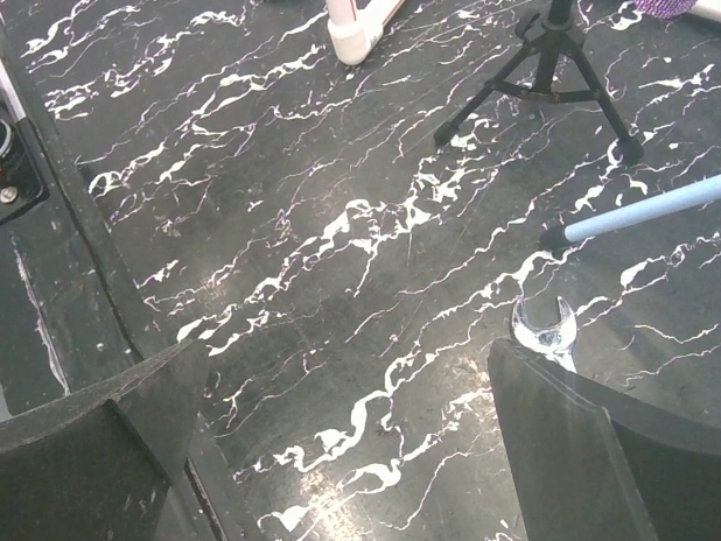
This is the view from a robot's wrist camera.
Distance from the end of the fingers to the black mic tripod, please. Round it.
33cm

